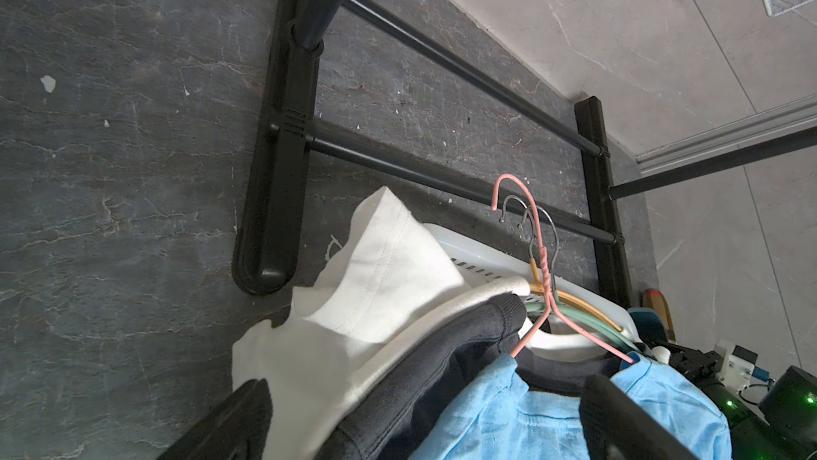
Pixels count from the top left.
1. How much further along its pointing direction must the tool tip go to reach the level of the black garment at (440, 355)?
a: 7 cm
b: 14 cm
a
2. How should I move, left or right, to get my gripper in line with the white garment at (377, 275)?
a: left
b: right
a
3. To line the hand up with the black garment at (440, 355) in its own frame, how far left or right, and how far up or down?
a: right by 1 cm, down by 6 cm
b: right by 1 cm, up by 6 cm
a
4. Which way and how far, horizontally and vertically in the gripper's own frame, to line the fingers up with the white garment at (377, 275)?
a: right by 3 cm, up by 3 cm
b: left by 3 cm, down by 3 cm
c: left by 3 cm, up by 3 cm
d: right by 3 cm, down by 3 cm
b
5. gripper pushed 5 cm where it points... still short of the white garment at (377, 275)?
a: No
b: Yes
b
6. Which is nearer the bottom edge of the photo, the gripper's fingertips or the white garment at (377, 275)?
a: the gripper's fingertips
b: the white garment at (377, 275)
a
